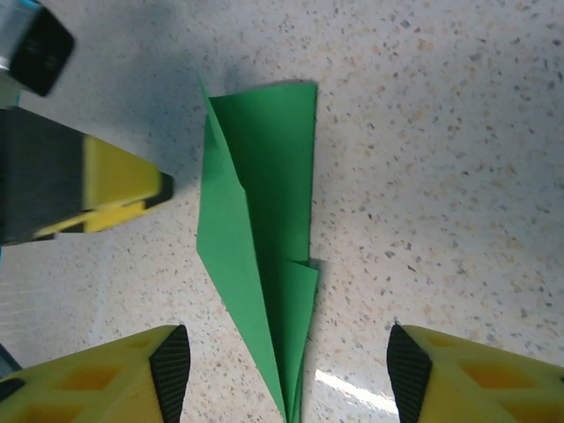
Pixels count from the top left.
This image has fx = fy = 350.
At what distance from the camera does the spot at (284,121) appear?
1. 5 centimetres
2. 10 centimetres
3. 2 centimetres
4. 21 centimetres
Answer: 4.
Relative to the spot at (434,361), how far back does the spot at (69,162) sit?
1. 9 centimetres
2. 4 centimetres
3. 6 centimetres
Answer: 1.
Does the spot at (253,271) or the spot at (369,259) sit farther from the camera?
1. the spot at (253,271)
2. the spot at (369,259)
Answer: 1.
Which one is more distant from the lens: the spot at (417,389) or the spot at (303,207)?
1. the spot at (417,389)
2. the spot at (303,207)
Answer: 2.
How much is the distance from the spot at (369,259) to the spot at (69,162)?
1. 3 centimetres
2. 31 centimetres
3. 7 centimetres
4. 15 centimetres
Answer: 4.
